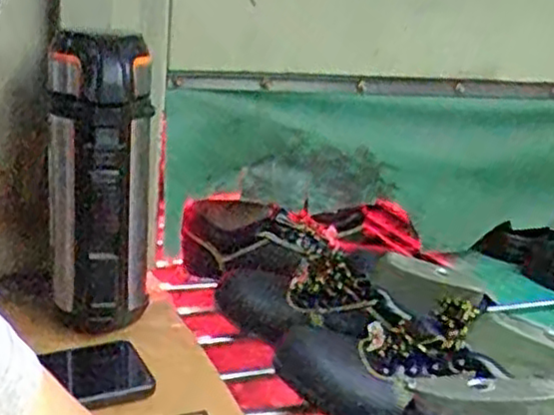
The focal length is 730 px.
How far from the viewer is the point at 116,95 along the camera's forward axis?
599mm

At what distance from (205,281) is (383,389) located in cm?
34.9

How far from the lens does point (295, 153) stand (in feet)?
2.848

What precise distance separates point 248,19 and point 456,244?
55.3cm

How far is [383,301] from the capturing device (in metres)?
0.695

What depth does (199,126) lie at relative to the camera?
804 millimetres

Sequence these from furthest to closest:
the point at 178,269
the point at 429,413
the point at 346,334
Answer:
the point at 178,269 > the point at 346,334 > the point at 429,413

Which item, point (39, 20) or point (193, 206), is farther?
point (193, 206)

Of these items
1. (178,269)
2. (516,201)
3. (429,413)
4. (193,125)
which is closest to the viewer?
(429,413)

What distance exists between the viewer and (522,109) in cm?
90.5

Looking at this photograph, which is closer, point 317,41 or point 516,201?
point 516,201

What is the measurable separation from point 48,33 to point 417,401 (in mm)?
457

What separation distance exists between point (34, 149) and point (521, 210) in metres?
0.666

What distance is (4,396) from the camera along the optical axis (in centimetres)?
26.7

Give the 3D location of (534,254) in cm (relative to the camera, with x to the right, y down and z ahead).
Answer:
(36.9, 6.8, 106.5)

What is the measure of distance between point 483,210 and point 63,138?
66.6 centimetres

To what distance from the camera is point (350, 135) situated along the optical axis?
883 mm

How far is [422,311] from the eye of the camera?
0.667 m

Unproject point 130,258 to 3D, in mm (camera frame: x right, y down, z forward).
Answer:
(-134, 47, 662)

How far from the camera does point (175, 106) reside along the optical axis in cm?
80.3

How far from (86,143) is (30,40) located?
0.498ft

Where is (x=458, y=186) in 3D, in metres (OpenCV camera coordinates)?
(0.253, -0.030, 1.030)

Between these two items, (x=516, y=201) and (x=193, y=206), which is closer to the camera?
(x=193, y=206)
